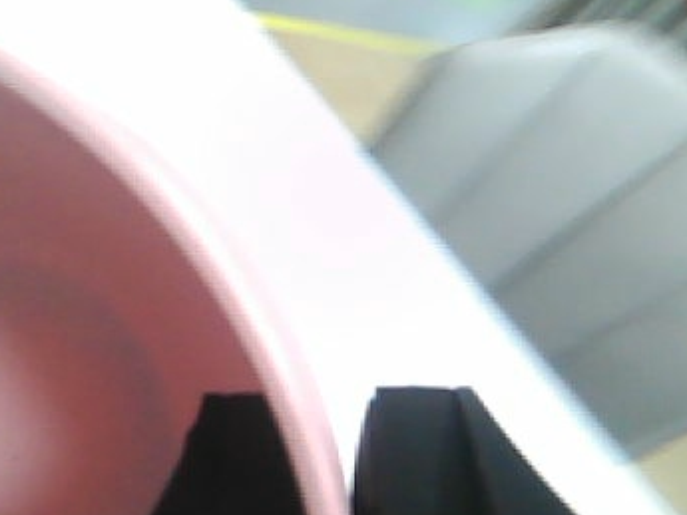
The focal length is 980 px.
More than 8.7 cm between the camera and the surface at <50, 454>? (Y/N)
Y
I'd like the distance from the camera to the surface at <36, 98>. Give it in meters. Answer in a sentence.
The surface at <36, 98> has a depth from the camera of 0.101 m.
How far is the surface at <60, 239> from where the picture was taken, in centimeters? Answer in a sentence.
The camera is separated from the surface at <60, 239> by 13.7 cm.
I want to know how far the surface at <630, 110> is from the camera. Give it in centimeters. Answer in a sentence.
Looking through the camera, the surface at <630, 110> is about 110.5 cm away.
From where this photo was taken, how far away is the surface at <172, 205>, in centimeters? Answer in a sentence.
The distance between the lens and the surface at <172, 205> is 9.7 cm.
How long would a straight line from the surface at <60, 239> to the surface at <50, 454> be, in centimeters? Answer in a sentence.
The surface at <60, 239> and the surface at <50, 454> sit about 3.3 cm from each other.
